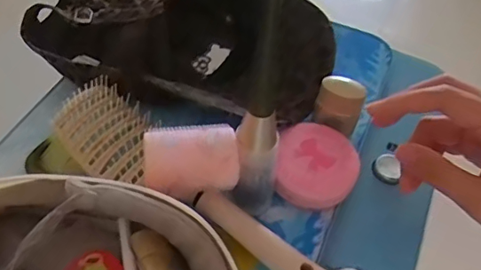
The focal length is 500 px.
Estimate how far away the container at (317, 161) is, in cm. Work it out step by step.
Endpoints: (316, 123), (316, 210)
Actual size ≈ 7.0 cm
Size in pixels = 210 - 123 = 87 px
Distance from the camera = focal length * actual size / size in pixels = 500 * 7.0 / 87 = 40.2 cm
